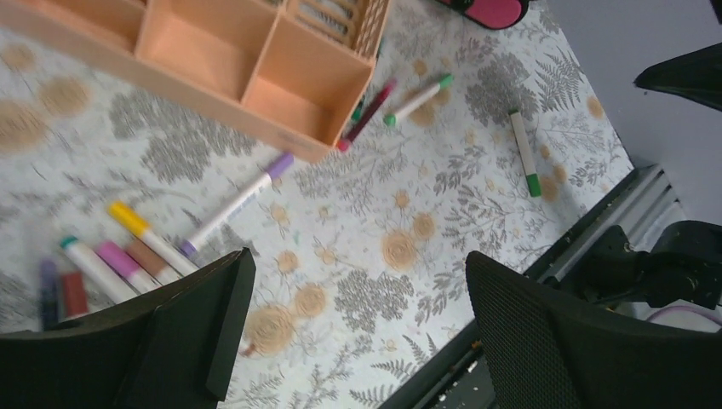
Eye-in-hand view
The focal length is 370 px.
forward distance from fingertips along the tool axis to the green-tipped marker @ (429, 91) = 11.7 inches
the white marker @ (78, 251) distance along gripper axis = 2.2 inches
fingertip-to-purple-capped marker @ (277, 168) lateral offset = 2.9 inches left
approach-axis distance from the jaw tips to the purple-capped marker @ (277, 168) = 6.1 inches
